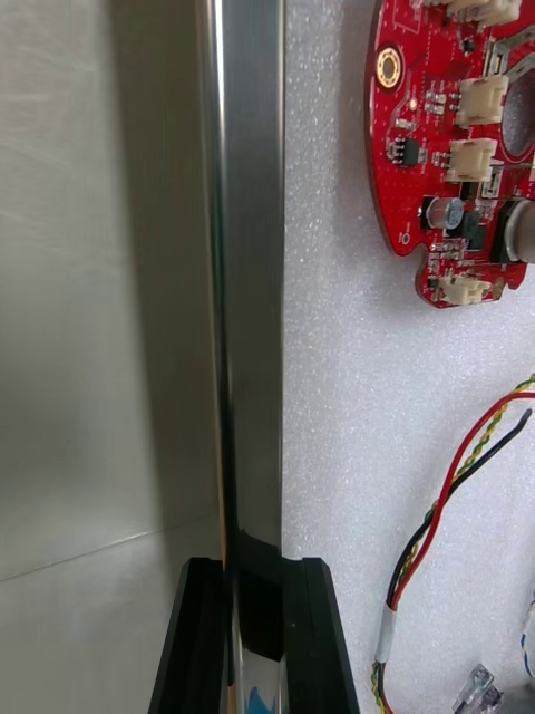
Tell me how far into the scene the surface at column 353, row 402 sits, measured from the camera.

132 mm.

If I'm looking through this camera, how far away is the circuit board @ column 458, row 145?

112 mm.

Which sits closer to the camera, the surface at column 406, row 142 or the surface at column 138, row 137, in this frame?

The surface at column 138, row 137.

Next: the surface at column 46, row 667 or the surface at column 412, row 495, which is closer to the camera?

The surface at column 46, row 667.

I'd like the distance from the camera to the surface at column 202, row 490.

114 mm.

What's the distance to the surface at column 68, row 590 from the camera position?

105 mm.

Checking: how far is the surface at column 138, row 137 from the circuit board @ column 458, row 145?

81 mm.

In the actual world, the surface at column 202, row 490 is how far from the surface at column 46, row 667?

58 mm.

